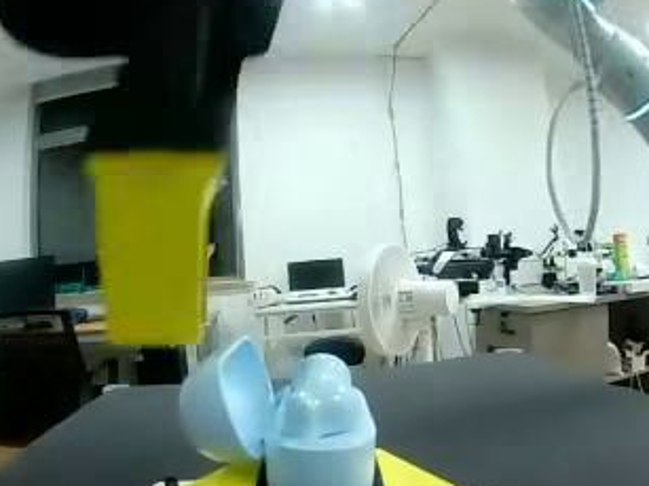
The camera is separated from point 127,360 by 2000 millimeters.
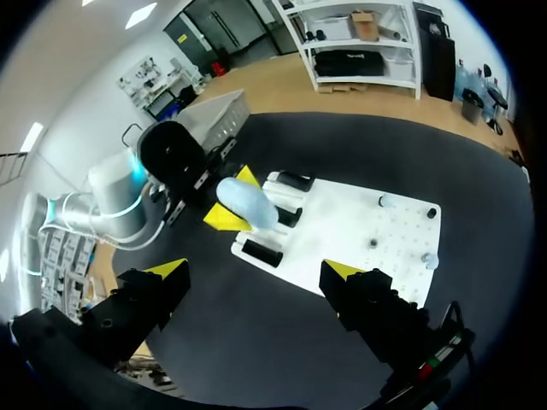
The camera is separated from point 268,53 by 2738 millimeters.
